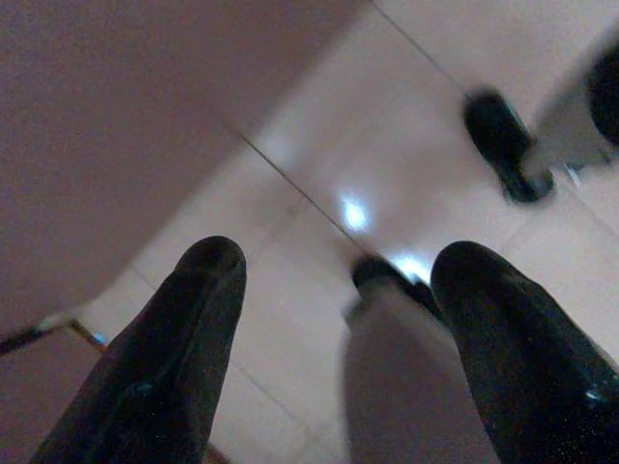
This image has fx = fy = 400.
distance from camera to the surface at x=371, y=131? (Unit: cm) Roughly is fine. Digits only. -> 62
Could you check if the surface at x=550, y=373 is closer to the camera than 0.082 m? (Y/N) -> Y
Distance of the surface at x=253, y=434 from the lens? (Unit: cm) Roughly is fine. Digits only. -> 68
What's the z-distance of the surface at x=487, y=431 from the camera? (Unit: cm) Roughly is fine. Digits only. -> 8
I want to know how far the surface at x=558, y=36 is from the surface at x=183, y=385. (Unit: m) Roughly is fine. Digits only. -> 0.73
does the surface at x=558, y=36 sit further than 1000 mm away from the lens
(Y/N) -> N
